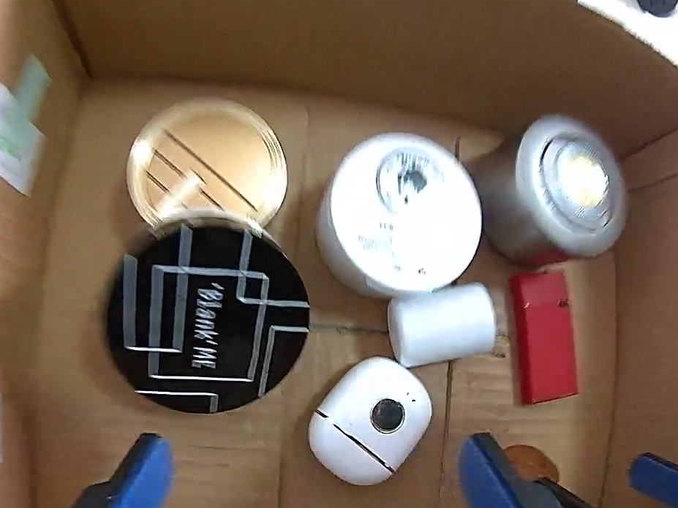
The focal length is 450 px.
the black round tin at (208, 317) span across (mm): 73
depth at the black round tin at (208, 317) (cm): 15.1
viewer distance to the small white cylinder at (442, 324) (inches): 7.3
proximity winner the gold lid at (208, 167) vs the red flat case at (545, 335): gold lid
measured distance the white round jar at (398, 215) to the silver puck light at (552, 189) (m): 0.070
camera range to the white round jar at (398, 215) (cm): 17.5
